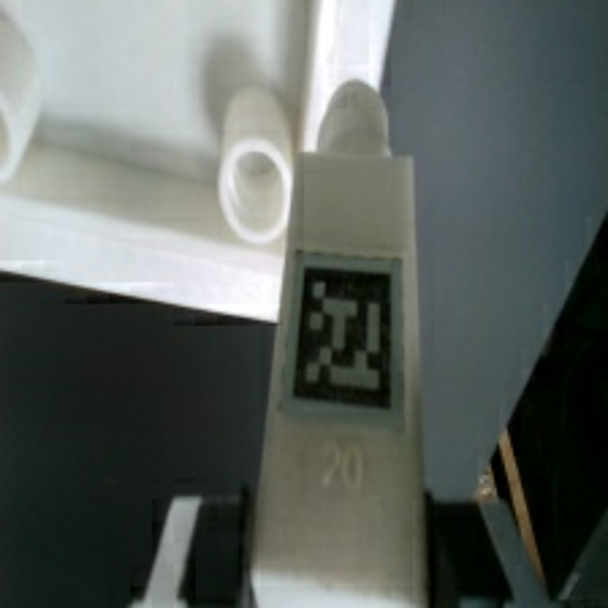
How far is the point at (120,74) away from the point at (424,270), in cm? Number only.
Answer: 17.1
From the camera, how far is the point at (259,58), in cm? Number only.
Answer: 19.4
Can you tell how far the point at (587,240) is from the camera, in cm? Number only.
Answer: 25.0
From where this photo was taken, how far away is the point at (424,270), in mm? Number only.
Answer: 253
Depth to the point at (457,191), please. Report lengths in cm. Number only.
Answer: 23.2
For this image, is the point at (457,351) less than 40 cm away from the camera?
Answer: Yes
